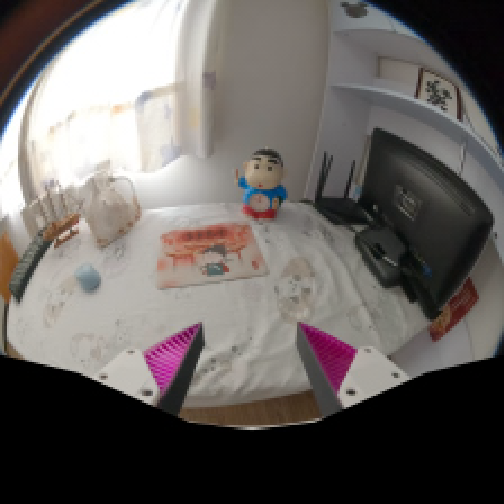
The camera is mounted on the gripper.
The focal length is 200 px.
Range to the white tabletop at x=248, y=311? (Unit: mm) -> Depth: 387 mm.
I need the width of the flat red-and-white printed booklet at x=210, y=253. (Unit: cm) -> 25.8 cm
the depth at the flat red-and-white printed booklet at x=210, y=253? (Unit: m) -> I'd estimate 0.493 m.
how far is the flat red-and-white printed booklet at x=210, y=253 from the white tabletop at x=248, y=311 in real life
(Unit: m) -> Around 0.187 m.
